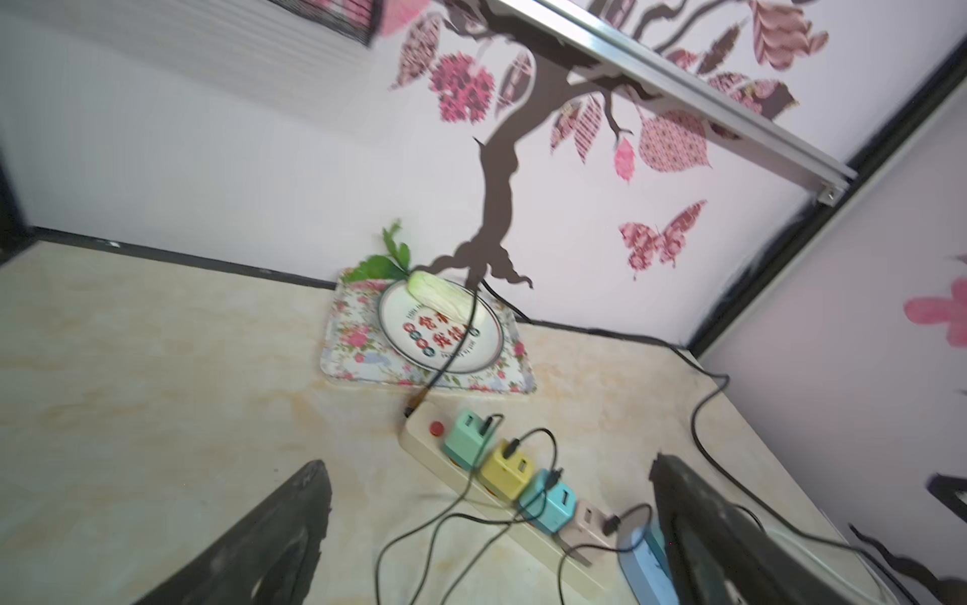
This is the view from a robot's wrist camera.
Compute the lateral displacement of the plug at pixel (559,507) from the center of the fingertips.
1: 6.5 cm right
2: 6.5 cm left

1

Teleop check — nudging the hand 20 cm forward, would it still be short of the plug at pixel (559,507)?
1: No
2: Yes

1

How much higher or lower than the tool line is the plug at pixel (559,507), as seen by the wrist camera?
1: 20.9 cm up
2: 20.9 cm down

2

